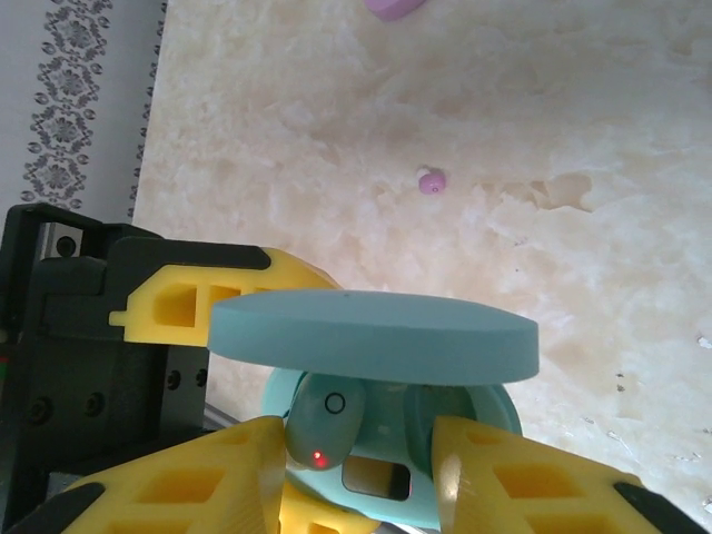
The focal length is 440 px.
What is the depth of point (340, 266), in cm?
40.5
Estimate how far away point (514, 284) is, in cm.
32.4
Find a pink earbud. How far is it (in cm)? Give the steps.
Position in the image: (432, 181)
Edge pixels: (418, 181), (446, 181)
Size in the image = 446 − 418 = 28 px
True size ≈ 2.2 cm
Distance = focal length × true size ÷ size in the image = 440 × 2.2 ÷ 28 = 34.6 cm
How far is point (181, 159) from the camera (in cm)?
53.4
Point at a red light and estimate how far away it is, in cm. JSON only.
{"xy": [318, 456], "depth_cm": 8.7}
